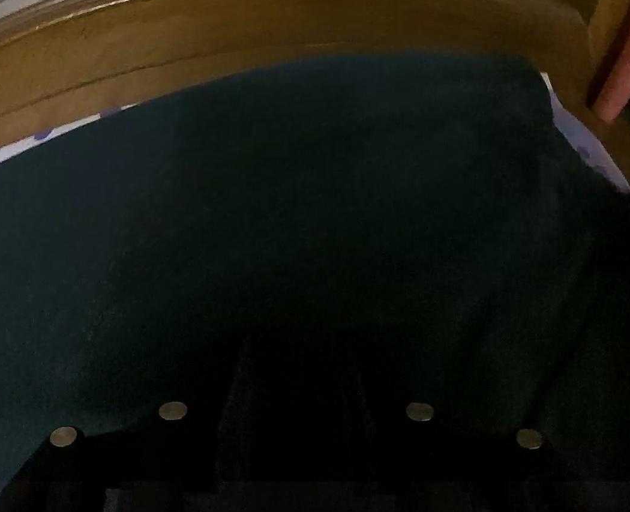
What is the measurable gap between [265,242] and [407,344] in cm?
6.0

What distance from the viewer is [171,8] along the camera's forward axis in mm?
148

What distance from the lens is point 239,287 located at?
0.391 feet

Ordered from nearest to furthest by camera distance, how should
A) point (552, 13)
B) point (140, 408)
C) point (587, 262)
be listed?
1. point (140, 408)
2. point (587, 262)
3. point (552, 13)

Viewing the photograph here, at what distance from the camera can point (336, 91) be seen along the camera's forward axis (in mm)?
164

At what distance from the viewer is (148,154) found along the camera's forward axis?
13.5 cm

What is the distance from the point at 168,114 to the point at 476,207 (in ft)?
0.467

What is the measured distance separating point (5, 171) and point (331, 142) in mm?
148

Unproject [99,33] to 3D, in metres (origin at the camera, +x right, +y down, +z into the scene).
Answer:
(-0.109, -0.115, 0.142)

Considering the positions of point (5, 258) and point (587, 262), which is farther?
point (587, 262)

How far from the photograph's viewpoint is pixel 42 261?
10.9 centimetres

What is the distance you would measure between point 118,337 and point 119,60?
147 millimetres

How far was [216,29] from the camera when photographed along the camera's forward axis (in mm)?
166

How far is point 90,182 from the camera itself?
0.125 m

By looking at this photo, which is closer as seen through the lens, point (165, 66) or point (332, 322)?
point (332, 322)

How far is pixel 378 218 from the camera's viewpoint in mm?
140

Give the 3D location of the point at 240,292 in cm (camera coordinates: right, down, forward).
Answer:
(-2.4, 1.2, 11.9)

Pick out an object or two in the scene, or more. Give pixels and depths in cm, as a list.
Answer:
- dark teal garment (300, 227): 13.3 cm
- wooden ledge (240, 17): 16.5 cm
